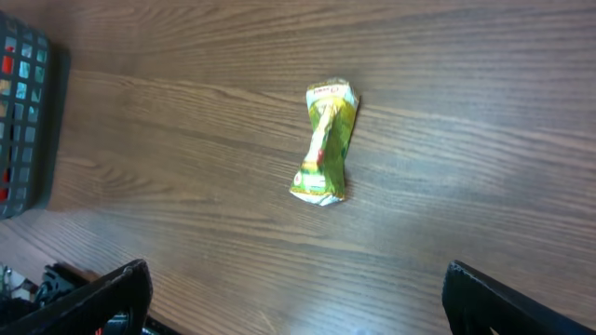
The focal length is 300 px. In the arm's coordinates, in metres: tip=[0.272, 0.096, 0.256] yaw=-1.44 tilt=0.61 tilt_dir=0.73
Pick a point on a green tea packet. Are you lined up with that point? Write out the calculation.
Green tea packet: at (318, 186)
Going straight down, the gripper lands at: (382, 212)
Error right in the image ≈ -0.058 m
Error up in the image ≈ 0.029 m
Image right, in the arm's axes = (cos(yaw), sin(yaw)) = (cos(-1.44), sin(-1.44)) = (0.130, -0.991)
Image up, in the arm's axes = (-sin(yaw), cos(yaw)) = (0.991, 0.130)
Move = error right × image right + error up × image up = -0.058 × (0.130, -0.991) + 0.029 × (0.991, 0.130) = (0.021, 0.061) m
New position = tip + move = (0.272, 0.096) + (0.021, 0.061) = (0.293, 0.157) m
Distance to move = √(0.021² + 0.061²) = 0.065 m
Lined up (within 0.02 m)? 0.065 ≥ 0.02, so no
